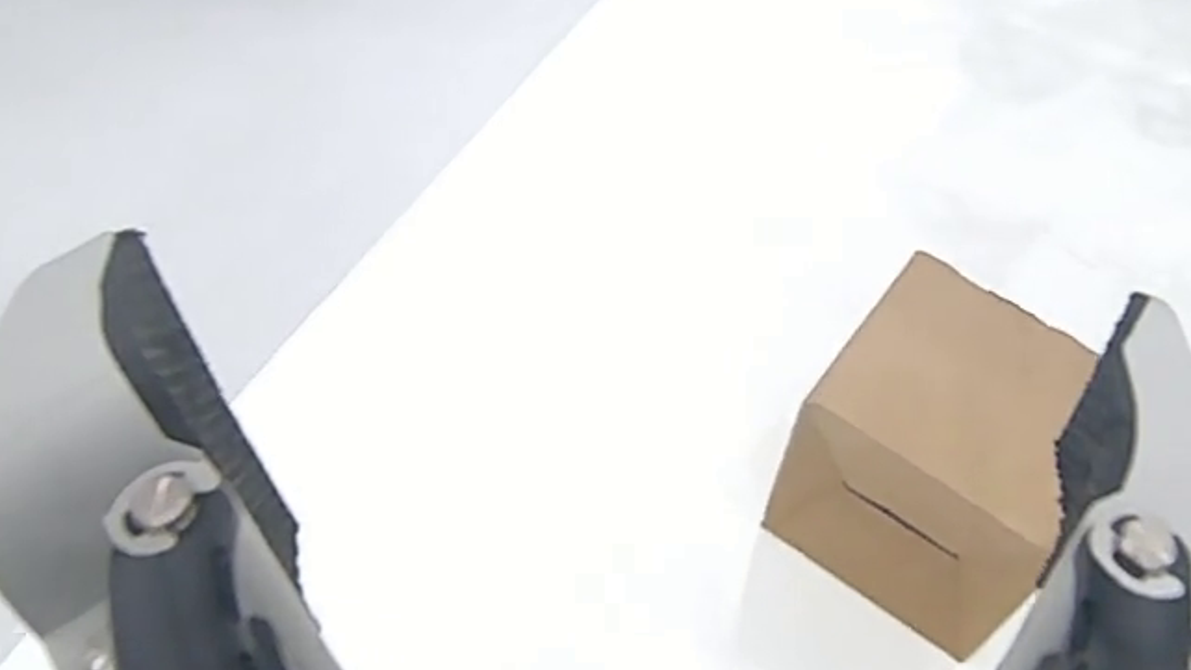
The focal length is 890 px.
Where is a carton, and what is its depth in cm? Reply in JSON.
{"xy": [941, 470], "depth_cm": 24.3}
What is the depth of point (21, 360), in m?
0.09
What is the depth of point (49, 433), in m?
0.08
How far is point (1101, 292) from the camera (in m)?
0.41
